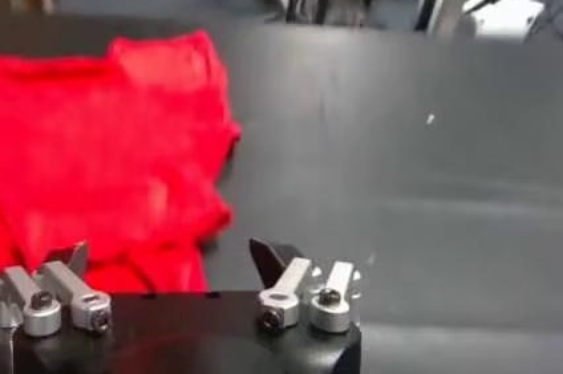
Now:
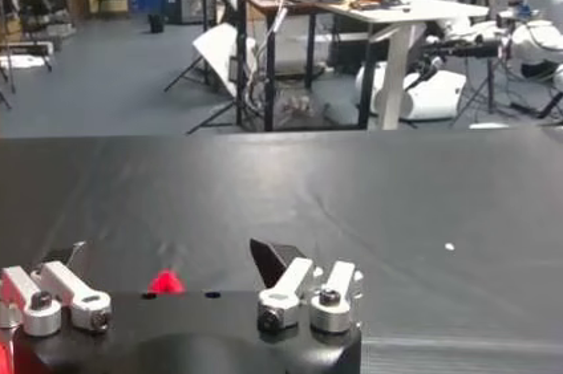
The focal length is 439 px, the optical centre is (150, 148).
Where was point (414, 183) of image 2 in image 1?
[421, 73]
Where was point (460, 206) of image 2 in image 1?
[453, 91]
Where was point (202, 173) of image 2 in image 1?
[239, 49]
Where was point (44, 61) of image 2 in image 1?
out of view
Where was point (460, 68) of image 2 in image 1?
out of view
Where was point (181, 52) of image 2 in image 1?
out of view
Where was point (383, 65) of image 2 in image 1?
out of view
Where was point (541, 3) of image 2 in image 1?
out of view
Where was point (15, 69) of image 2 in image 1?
out of view
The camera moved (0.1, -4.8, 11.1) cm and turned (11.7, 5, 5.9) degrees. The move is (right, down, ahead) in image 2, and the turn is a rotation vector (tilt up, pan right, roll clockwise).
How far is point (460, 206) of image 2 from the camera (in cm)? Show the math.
In image 1: (453, 91)
Lens distortion: small
Corrected for the turn = (453, 91) rotated by (-11.7, -5, -5.9) degrees = (394, 155)
Parallax in x = 394 - 460 = -66 px
Pixels from centre = 394 - 150 = 244 px
Depth = (focal length * move right - pixels from centre * move ahead) / parallax = (439 * 0.1 - 244 * 11.1) / (-66) = (43.9 - 2708.4) / (-66) = -2664.5 / (-66) = 40.4 cm
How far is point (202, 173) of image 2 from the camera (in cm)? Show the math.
In image 1: (239, 49)
Lens distortion: small
Corrected for the turn = (239, 49) rotated by (-11.7, -5, -5.9) degrees = (192, 135)
Parallax in y = 135 - 173 = -38 px
Pixels from centre = 135 - 148 = -13 px
Depth = (focal length * move down - pixels from centre * move ahead) / parallax = (439 * (-4.8) - (-13) * 11.1) / (-38) = (-2107.2 - (-144.3)) / (-38) = -1962.9 / (-38) = 51.7 cm
